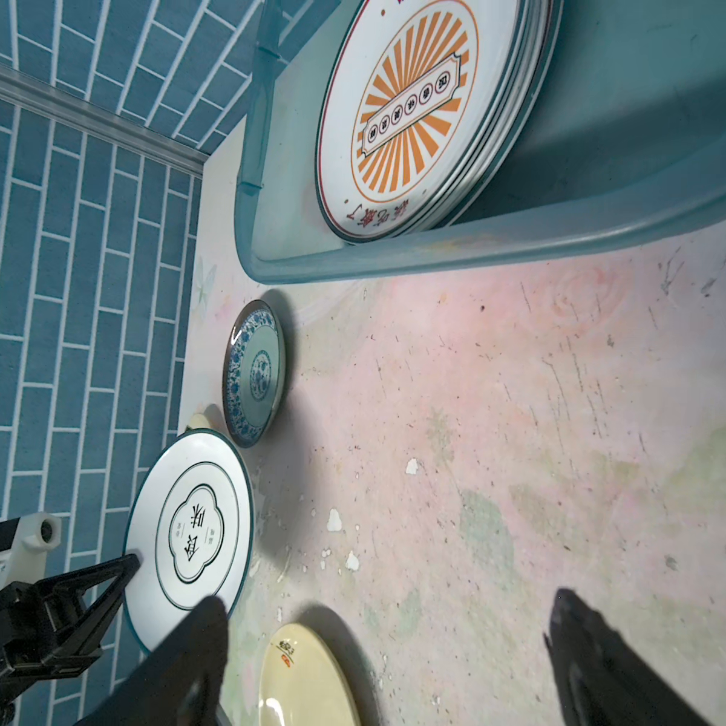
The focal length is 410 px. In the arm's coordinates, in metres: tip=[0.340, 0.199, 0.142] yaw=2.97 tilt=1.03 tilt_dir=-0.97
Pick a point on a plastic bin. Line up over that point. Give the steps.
Plastic bin: pixel (700, 99)
Spot straight below the gripper: (610, 542)
Gap right in the image ≈ 0.054 m
Gap up in the image ≈ 0.170 m
Image right, in the arm's axes = (cos(yaw), sin(yaw)) = (cos(2.97), sin(2.97)) = (-0.985, 0.171)
Image up, in the arm's axes = (-sin(yaw), cos(yaw)) = (-0.171, -0.985)
Move = gap right · image right + gap up · image up = 0.054 · (-0.985, 0.171) + 0.170 · (-0.171, -0.985) = (-0.082, -0.158) m
Goal = tip + move = (0.340, 0.199) + (-0.082, -0.158) = (0.258, 0.041) m
Distance to move = √((-0.082)² + (-0.158)²) = 0.178 m
Lined up before the move (within 0.02 m)? 0.178 ≥ 0.02, so no
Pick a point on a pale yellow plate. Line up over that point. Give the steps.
Pale yellow plate: pixel (305, 694)
Spot straight below the gripper: (610, 542)
Gap right in the image ≈ -0.255 m
Gap up in the image ≈ -0.147 m
Image right, in the arm's axes = (cos(yaw), sin(yaw)) = (cos(2.97), sin(2.97)) = (-0.985, 0.171)
Image up, in the arm's axes = (-sin(yaw), cos(yaw)) = (-0.171, -0.985)
Move = gap right · image right + gap up · image up = -0.255 · (-0.985, 0.171) + (-0.147) · (-0.171, -0.985) = (0.276, 0.101) m
Goal = tip + move = (0.340, 0.199) + (0.276, 0.101) = (0.616, 0.300) m
Distance to move = √(0.276² + 0.101²) = 0.294 m
Lined up before the move (within 0.02 m)? 0.294 ≥ 0.02, so no
